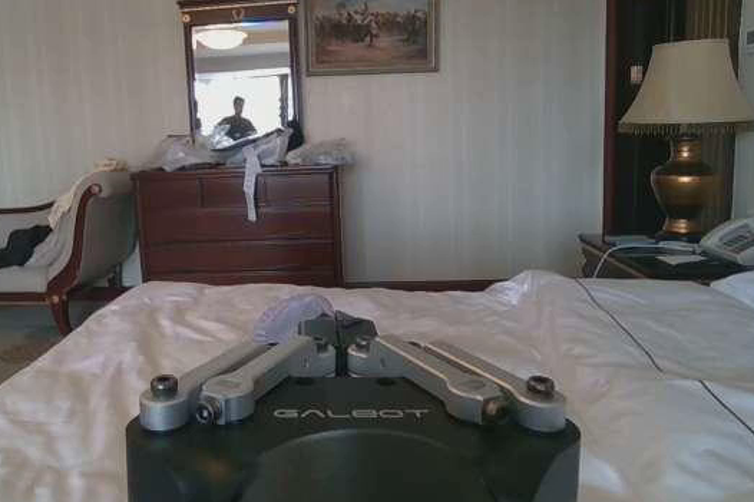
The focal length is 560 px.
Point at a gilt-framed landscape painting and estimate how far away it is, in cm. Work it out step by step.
Pixel: (370, 19)
Endpoints: (306, 23), (438, 19)
Span in pixels = sqrt((438 - 306)**2 + (23 - 19)**2) = 132 px
Physical span ~ 79.7 cm
Distance from the camera = focal length * physical span / span in pixels = 560 * 79.7 / 132 = 338.1 cm
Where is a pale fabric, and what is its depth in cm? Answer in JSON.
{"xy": [29, 463], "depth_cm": 80.0}
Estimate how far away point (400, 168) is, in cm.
351.6
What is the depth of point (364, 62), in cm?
344.7
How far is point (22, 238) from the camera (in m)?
3.376
